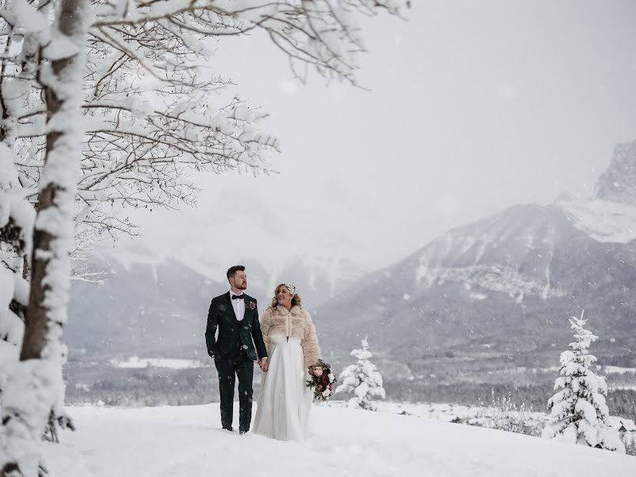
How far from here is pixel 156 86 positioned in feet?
15.7

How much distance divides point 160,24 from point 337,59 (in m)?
1.41

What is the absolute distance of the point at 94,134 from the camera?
4.53 meters

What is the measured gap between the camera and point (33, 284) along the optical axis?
2.54 meters

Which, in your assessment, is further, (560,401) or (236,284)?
(560,401)

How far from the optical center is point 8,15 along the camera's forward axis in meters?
2.76

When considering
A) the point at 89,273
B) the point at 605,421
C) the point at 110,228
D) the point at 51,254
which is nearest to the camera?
the point at 51,254

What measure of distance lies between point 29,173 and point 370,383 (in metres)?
28.7

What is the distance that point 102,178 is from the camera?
4777mm

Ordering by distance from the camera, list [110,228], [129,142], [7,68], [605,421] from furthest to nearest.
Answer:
[605,421], [110,228], [129,142], [7,68]

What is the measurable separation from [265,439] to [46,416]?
10.2 feet

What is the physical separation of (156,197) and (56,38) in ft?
10.1

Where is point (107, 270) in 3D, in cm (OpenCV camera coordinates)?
(-490, 75, 1132)

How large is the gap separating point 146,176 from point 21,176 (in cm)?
115

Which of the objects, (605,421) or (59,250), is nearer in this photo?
(59,250)

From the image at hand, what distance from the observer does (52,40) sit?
2691mm

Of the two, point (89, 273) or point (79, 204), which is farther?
point (89, 273)

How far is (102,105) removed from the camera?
11.2ft

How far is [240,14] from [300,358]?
452cm

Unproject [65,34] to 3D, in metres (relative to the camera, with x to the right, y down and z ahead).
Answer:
(-1.42, -1.14, 2.73)

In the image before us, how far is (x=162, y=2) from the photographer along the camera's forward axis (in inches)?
114

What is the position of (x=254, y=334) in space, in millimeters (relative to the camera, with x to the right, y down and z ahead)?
(-793, 1191, 5980)

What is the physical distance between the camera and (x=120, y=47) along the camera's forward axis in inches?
121
